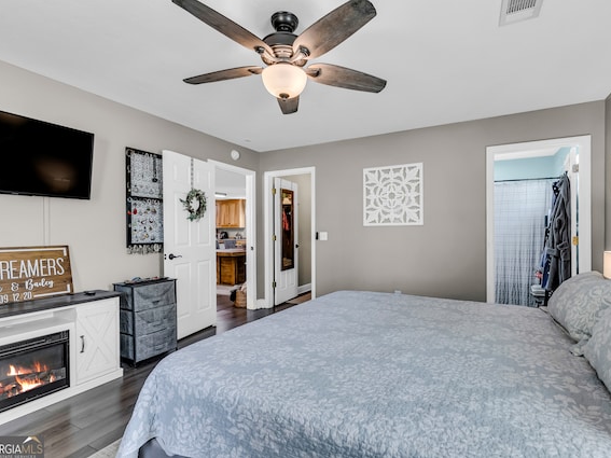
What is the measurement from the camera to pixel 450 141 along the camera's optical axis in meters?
3.79

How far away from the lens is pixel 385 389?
1.13m

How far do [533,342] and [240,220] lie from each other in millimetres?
7899

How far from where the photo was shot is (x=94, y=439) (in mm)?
2005

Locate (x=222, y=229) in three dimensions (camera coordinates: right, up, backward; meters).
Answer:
(-2.32, 0.00, -9.31)

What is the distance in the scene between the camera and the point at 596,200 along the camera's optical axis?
305 cm

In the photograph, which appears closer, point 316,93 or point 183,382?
point 183,382

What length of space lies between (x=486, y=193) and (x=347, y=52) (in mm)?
2340

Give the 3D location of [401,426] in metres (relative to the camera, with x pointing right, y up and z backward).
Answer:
(0.28, -0.58, -0.95)

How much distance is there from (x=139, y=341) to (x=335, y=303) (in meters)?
1.88

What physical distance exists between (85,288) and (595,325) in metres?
3.62

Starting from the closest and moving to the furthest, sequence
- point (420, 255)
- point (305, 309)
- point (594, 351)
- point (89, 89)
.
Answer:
point (594, 351) → point (305, 309) → point (89, 89) → point (420, 255)

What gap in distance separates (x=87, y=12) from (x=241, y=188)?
245 inches

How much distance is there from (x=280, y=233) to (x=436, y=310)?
3499 mm

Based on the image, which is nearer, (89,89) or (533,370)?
(533,370)

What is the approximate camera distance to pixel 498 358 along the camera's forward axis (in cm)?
136

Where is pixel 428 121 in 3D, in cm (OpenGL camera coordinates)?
(144, 126, -373)

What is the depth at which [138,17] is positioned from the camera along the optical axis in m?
1.99

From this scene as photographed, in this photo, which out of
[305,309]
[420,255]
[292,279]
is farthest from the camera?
[292,279]

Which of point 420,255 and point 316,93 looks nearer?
point 316,93

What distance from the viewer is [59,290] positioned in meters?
2.77

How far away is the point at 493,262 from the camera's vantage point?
141 inches

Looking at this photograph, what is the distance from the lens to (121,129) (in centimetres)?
330
